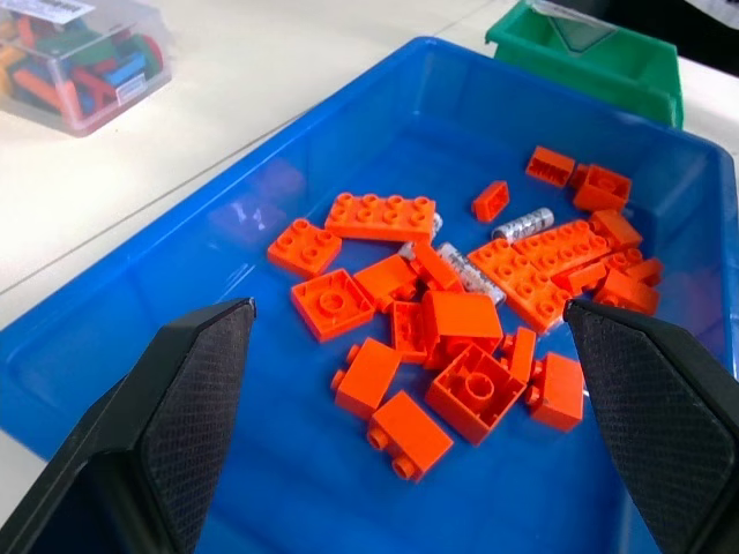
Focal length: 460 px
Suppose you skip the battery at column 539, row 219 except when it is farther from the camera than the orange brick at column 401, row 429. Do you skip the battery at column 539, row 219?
No
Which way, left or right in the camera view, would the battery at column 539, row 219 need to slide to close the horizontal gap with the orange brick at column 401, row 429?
Left
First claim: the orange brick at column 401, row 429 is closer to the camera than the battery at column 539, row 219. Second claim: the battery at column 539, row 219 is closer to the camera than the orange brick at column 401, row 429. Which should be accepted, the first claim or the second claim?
The first claim
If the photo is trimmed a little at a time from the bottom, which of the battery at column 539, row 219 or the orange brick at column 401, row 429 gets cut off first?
The orange brick
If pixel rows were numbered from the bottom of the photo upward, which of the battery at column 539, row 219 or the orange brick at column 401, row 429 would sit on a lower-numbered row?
The orange brick
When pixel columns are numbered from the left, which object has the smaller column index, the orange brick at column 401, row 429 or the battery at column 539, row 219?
The orange brick
